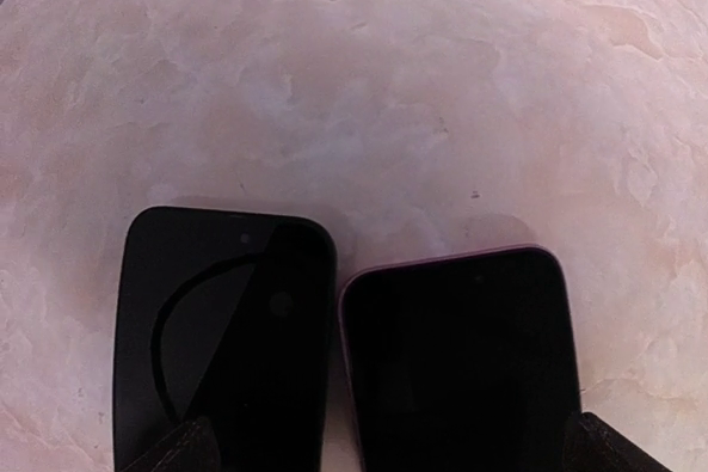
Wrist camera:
### What direction, left or right, puts the gripper in line with the phone at column 460, row 355?
Right

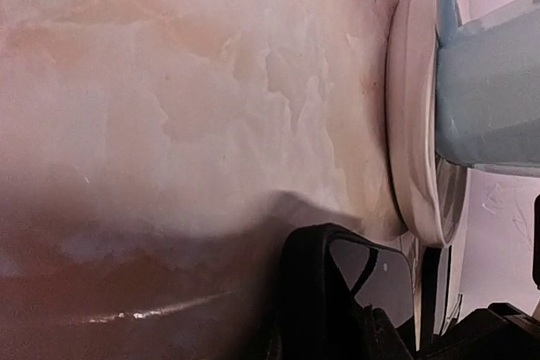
### What direction, left or right, puts the gripper in line with the light blue mug?
Right

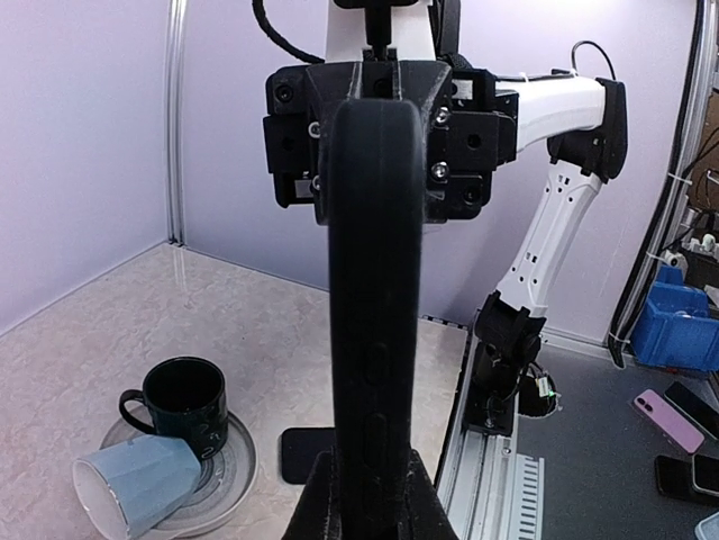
### What direction, left or right, puts the gripper in line with the light blue mug?
Left

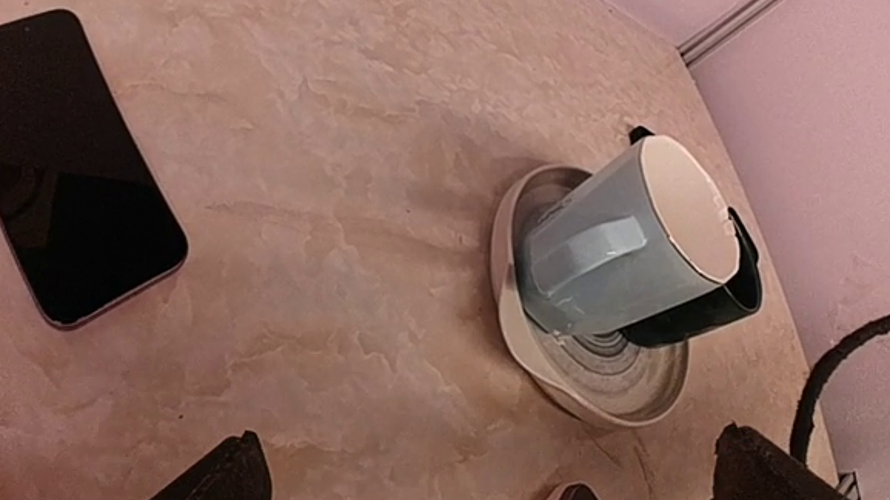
### What direction, left or right, puts the gripper in line with the phone at column 91, row 230?
Left

